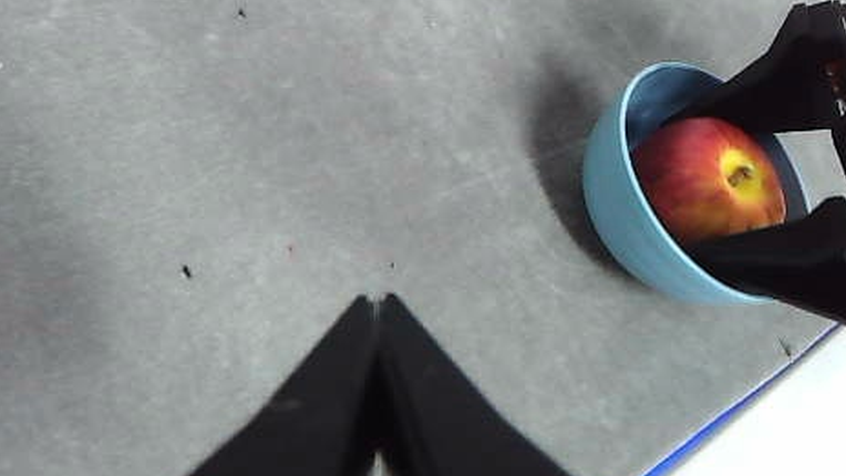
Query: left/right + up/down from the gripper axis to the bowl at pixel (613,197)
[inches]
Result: You'd move 4.1 in to the right and 3.6 in down.
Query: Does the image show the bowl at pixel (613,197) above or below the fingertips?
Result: The bowl at pixel (613,197) appears above the fingertips in the image.
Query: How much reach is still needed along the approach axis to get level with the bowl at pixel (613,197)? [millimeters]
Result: Close to 228 mm.
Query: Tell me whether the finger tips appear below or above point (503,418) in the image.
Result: In the image, the finger tips are above point (503,418).
